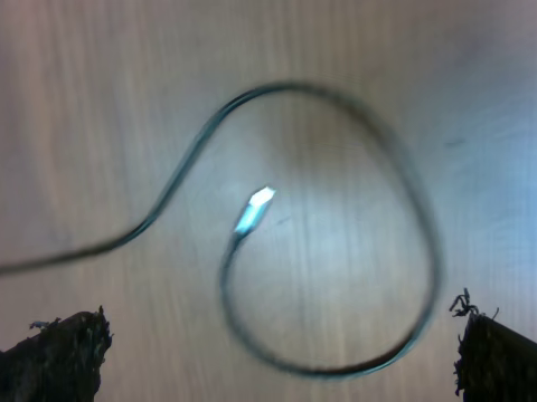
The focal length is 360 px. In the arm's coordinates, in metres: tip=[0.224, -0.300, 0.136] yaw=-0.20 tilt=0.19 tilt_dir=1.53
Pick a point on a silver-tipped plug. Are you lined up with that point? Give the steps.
Silver-tipped plug: pixel (260, 200)
Where the gripper would land: (295, 201)
Gap right in the picture ≈ -0.022 m
Gap up in the picture ≈ 0.000 m
Picture right, in the arm's axes = (cos(yaw), sin(yaw)) = (cos(-0.20), sin(-0.20)) = (0.980, -0.199)
Picture up, in the arm's axes = (-sin(yaw), cos(yaw)) = (0.199, 0.980)
Move = gap right · picture right + gap up · picture up = -0.022 · (0.980, -0.199) + 0.000 · (0.199, 0.980) = (-0.022, 0.004) m
New position = tip + move = (0.224, -0.300) + (-0.022, 0.004) = (0.202, -0.296) m
Length of the move = √((-0.022)² + 0.004²) = 0.022 m
Lined up (within 0.02 m)? 0.022 ≥ 0.02, so no
